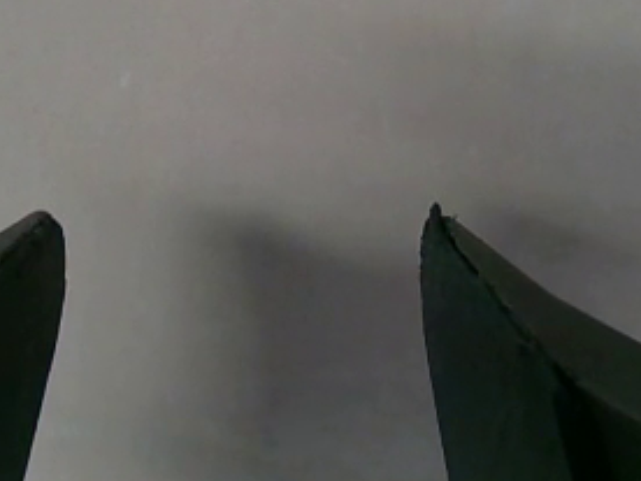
<question>From the camera, how far is the spot at [77, 256] in mm?</question>
<answer>214 mm</answer>
<question>From the camera, how far is the spot at [121, 324] in mm?</question>
<answer>215 mm</answer>
<question>From the camera, how far is the spot at [479, 342] in mm?</question>
<answer>111 mm</answer>
